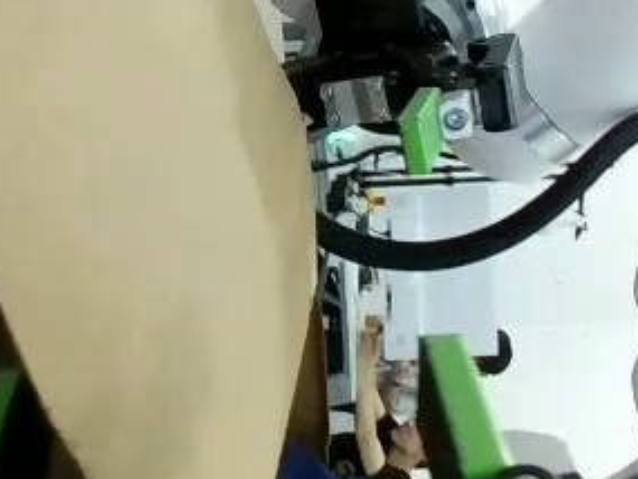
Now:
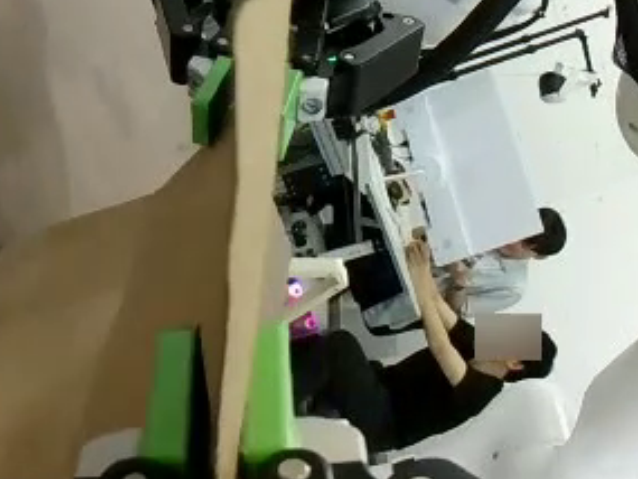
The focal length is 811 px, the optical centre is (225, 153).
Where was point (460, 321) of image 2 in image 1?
[387, 415]
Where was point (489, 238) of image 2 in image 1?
hidden
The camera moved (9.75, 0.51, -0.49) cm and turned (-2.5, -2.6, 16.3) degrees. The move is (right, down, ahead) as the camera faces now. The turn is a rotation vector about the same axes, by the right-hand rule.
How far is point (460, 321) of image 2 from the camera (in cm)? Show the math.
Match in image 1: (387, 415)
Lens distortion: too large to triangulate
Estimated depth ≈ 275.4 cm
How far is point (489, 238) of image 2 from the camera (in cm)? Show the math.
Match in image 1: hidden, so can't triangulate
Estimated depth ≈ 249.3 cm
